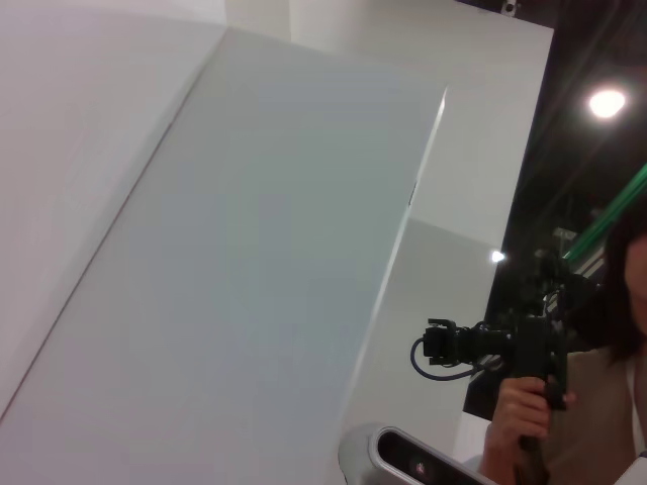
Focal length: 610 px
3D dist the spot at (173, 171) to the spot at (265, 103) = 18.1 cm
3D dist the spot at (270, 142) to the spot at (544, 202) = 506.7 cm
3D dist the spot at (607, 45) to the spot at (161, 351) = 422.2 cm
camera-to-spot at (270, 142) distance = 93.3 cm
